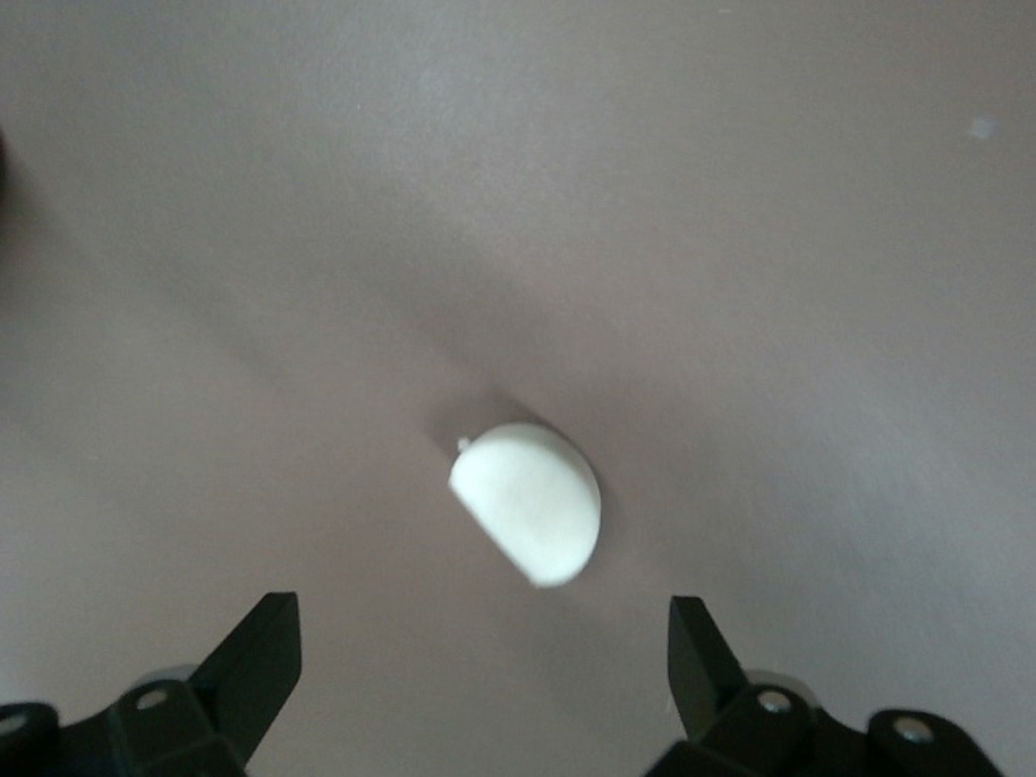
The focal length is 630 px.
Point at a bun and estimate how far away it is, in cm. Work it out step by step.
Pixel: (526, 504)
Edges: (485, 433), (587, 561)
Apparent size = sqrt((587 - 485)^2 + (561 - 433)^2) = 164 px
Physical size: about 6.3 cm
Distance from the camera = focal length * physical size / apparent size = 630 * 6.3 / 164 = 24.2 cm
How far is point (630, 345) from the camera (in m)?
0.249
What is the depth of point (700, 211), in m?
0.237
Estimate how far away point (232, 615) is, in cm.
29.5
